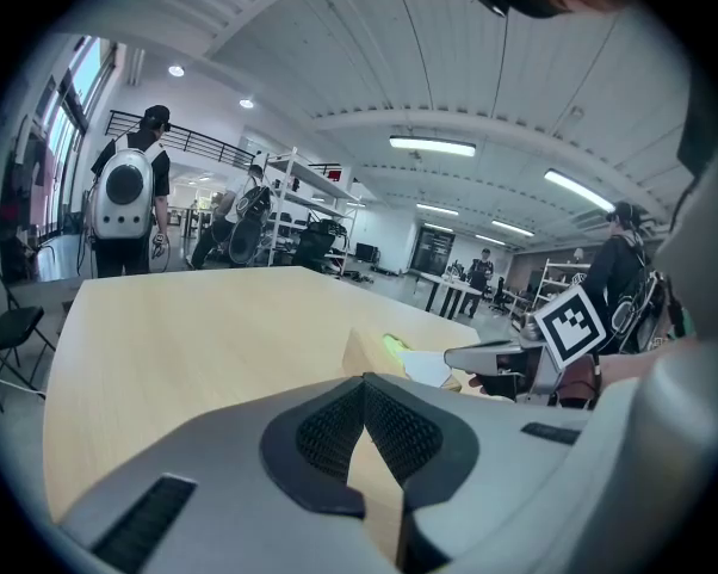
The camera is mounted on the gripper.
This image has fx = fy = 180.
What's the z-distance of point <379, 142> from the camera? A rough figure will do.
9 feet
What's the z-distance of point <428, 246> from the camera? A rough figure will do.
17 feet
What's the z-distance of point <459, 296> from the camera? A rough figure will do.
9 feet
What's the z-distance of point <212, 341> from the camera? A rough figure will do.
1 foot
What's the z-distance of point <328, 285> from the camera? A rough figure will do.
3 feet
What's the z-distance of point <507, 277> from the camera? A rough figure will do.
17 feet
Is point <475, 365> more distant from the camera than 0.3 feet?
yes
